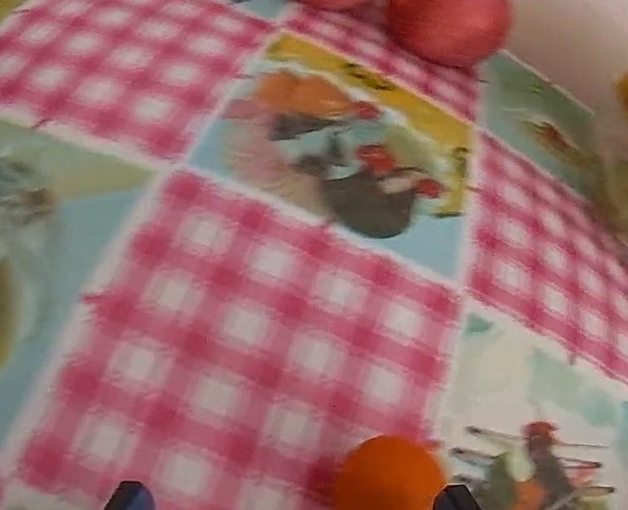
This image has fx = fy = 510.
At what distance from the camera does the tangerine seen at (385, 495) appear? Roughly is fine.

0.12 m

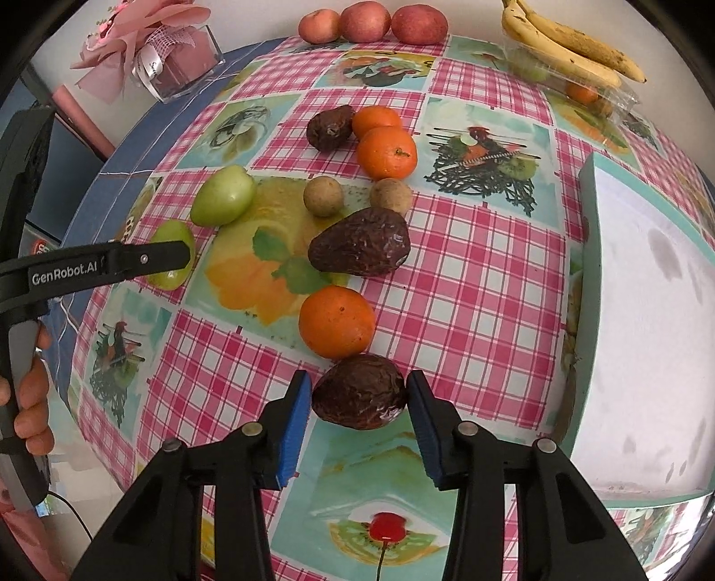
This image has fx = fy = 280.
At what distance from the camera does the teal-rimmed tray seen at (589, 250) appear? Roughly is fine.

0.12 m

